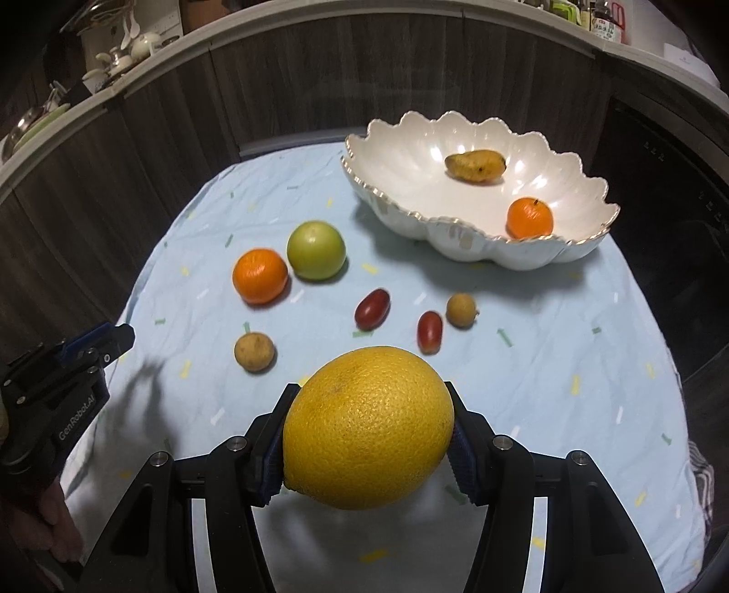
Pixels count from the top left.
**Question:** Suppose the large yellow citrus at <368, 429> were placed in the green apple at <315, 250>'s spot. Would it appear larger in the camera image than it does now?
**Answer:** no

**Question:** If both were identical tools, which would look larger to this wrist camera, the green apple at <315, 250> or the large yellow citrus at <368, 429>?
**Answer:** the large yellow citrus

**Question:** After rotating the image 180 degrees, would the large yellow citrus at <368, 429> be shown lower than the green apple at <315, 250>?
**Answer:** no

